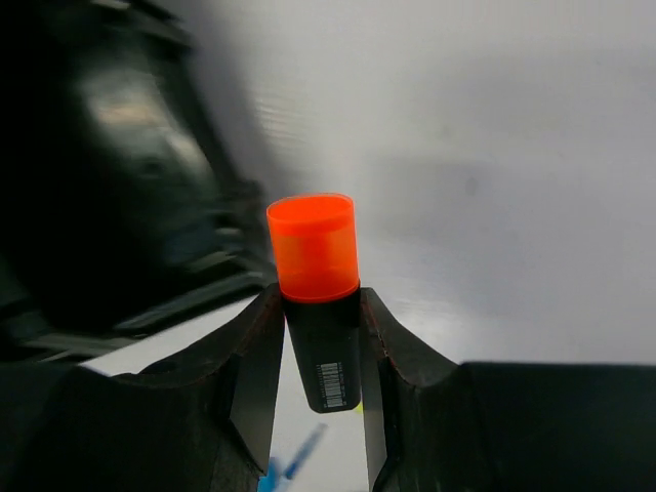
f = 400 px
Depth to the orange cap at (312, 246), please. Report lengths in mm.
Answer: 122
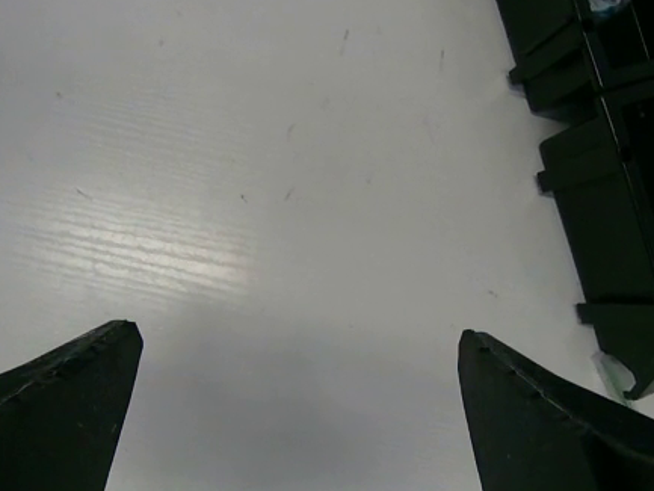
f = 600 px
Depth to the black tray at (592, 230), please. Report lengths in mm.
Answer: 359
